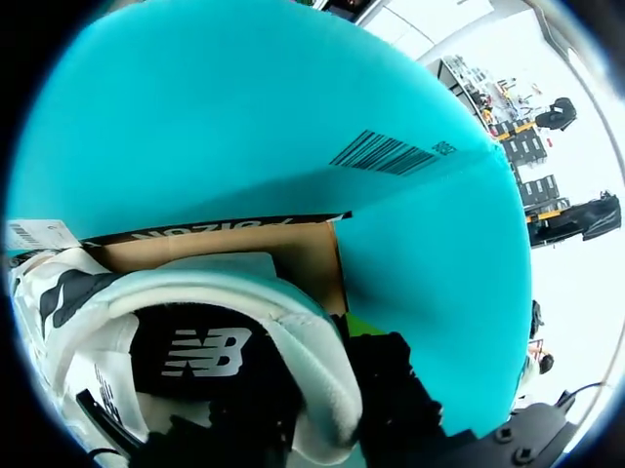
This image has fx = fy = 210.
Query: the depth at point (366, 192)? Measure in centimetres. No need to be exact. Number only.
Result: 10
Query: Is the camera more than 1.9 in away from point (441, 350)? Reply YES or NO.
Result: YES
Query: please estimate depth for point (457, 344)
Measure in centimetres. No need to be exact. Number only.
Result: 8
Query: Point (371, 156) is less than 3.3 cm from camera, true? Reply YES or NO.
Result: NO
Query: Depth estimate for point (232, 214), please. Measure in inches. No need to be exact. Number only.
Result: 4
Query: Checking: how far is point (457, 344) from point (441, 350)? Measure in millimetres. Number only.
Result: 12
